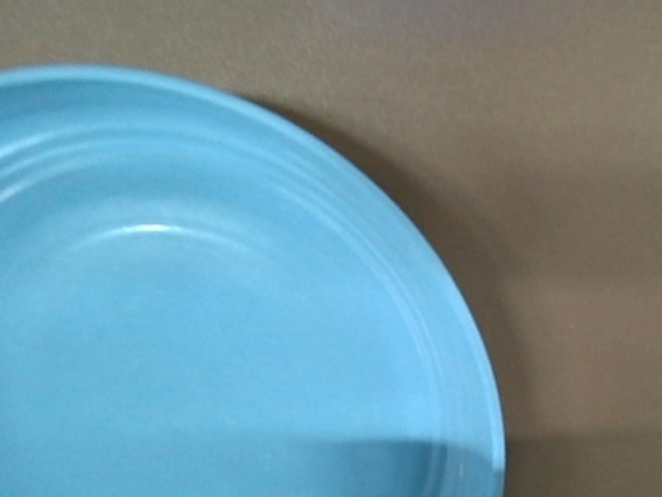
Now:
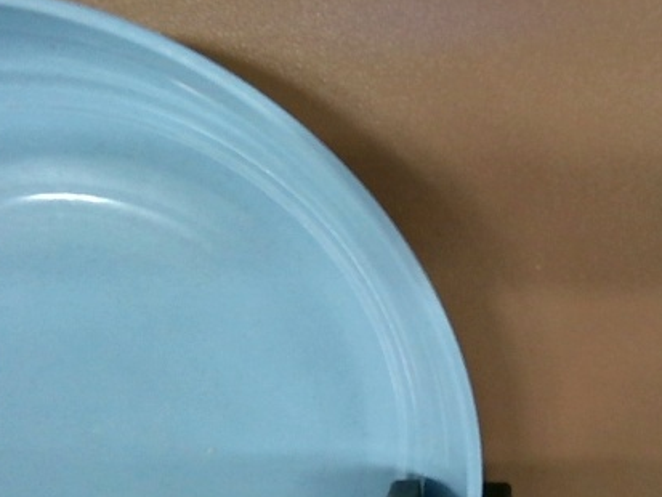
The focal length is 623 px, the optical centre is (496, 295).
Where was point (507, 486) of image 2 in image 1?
on the gripper
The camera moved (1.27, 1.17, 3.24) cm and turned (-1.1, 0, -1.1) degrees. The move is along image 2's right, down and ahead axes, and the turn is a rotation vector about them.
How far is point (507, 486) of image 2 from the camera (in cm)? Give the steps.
Match in image 1: it moves with the camera, so can't triangulate
Depth by eye ≈ 15.5 cm
